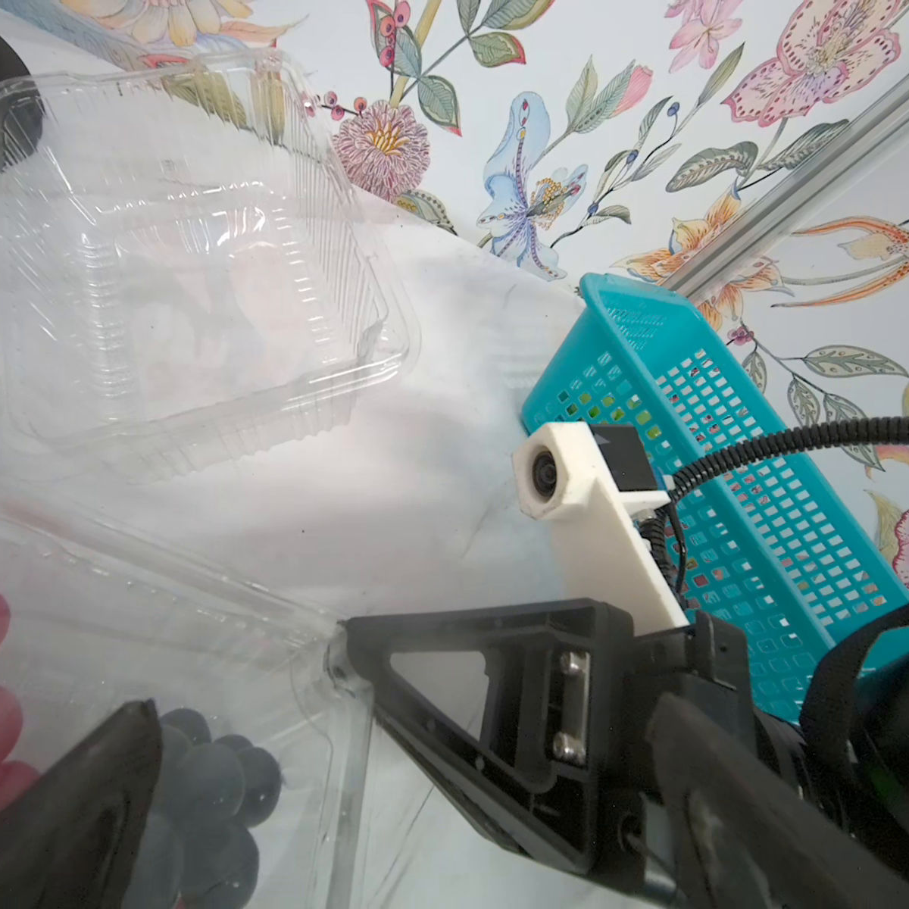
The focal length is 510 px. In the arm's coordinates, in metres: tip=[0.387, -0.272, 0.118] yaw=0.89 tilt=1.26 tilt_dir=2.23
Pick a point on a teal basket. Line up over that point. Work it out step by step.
Teal basket: pixel (760, 557)
Spot straight below the gripper: (211, 807)
Error right in the image ≈ 0.229 m
Error up in the image ≈ 0.110 m
Image right, in the arm's axes = (cos(yaw), sin(yaw)) = (cos(0.89), sin(0.89)) = (0.629, 0.777)
Image up, in the arm's axes = (-sin(yaw), cos(yaw)) = (-0.777, 0.629)
Move = error right × image right + error up × image up = 0.229 × (0.629, 0.777) + 0.110 × (-0.777, 0.629) = (0.059, 0.247) m
New position = tip + move = (0.387, -0.272) + (0.059, 0.247) = (0.446, -0.025) m
Distance to move = √(0.059² + 0.247²) = 0.254 m
Lined up before moving (within 0.02 m)? 0.254 ≥ 0.02, so no
